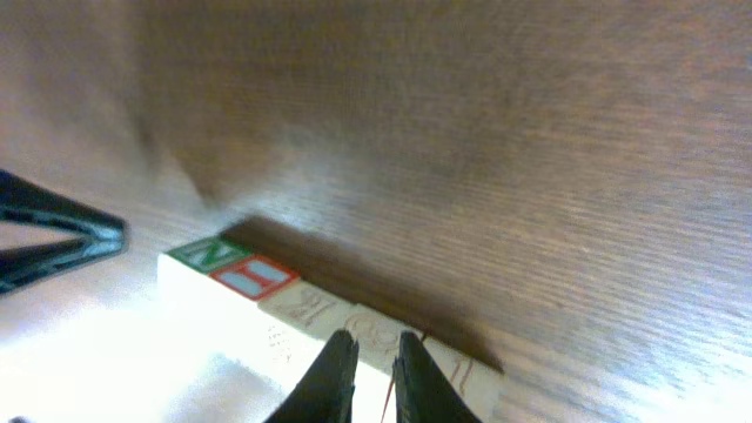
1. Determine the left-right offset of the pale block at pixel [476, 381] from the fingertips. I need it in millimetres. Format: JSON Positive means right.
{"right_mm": 36}
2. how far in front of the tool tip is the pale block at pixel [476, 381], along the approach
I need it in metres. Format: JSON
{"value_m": 0.024}
